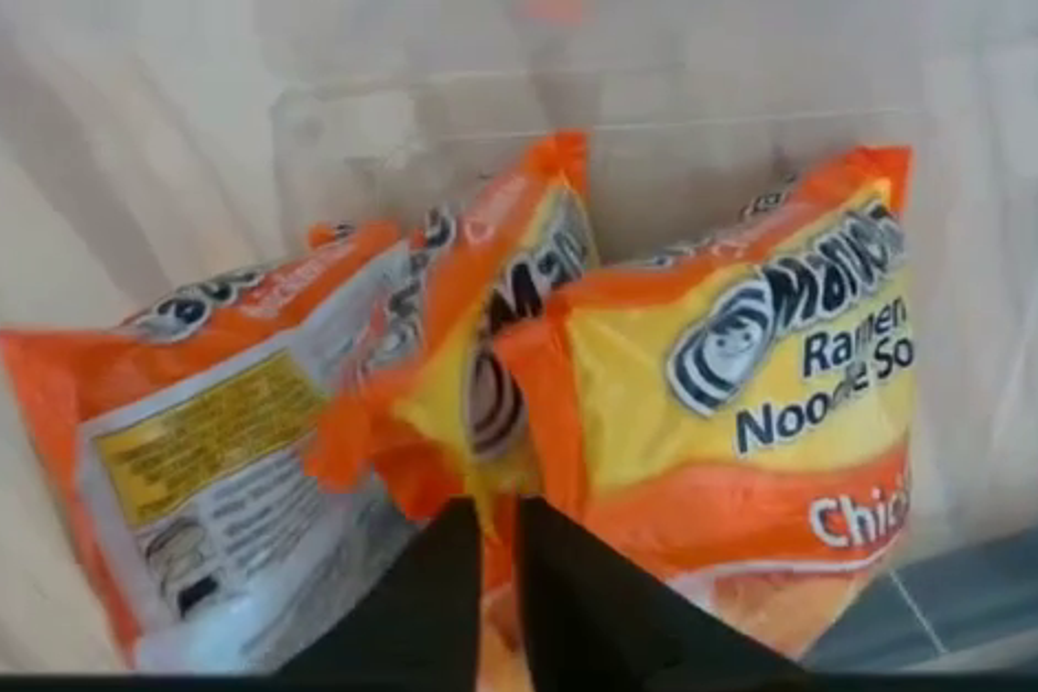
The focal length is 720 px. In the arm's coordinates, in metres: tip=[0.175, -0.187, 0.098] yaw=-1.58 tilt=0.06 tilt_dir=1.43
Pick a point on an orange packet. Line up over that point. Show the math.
Orange packet: at (485, 477)
Going straight down, the gripper lands at: (493, 340)
Offset right in the picture: about -0.003 m
Offset up in the picture: about 0.005 m (measured parallel to the ground, though from here the point appears below the landing spot)
Picture right, in the arm's axes = (cos(yaw), sin(yaw)) = (cos(-1.58), sin(-1.58)) = (-0.009, -1.000)
Picture up, in the arm's axes = (-sin(yaw), cos(yaw)) = (1.000, -0.009)
Move = offset right * picture right + offset up * picture up = -0.003 * (-0.009, -1.000) + 0.005 * (1.000, -0.009) = (0.005, 0.003) m
New position = tip + move = (0.175, -0.187) + (0.005, 0.003) = (0.180, -0.184) m
Distance to move = sqrt(0.005^2 + 0.003^2) = 0.006 m
Lined up already (within 0.02 m)? 0.006 < 0.02, so yes
